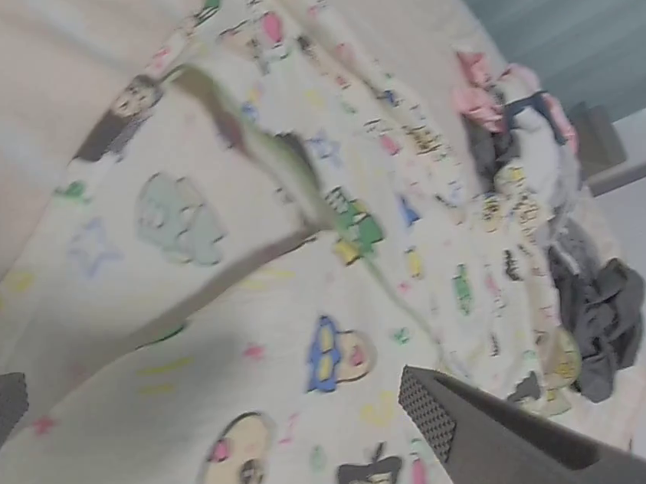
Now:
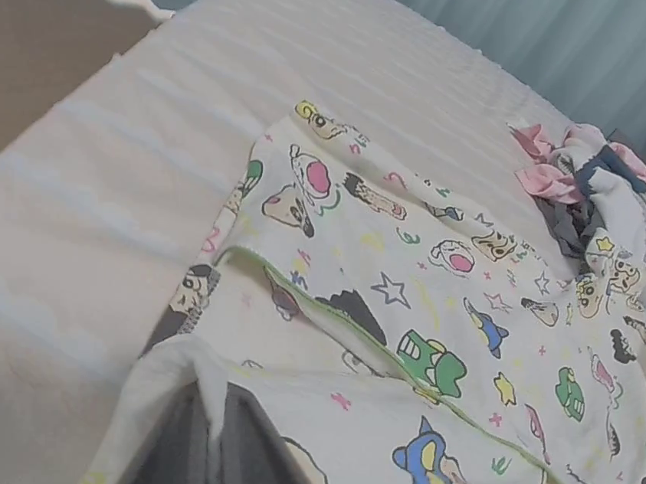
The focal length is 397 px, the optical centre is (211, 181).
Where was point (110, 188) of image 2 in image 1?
out of view
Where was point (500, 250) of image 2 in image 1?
[426, 145]
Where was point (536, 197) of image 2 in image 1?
[463, 115]
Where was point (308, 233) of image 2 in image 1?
[262, 70]
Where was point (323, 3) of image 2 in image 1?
out of view
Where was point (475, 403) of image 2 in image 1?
[389, 266]
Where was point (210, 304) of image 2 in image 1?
[152, 115]
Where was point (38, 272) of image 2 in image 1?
out of view
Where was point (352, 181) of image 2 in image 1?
[303, 40]
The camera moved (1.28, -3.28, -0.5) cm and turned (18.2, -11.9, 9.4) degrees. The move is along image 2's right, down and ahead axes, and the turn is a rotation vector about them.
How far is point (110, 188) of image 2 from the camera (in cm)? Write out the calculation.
Same point in image 1: out of view, so can't triangulate
Depth ≈ 24.5 cm
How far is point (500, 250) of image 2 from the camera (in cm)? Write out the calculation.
Same point in image 1: (426, 145)
Lens distortion: too large to triangulate
Depth ≈ 32.2 cm
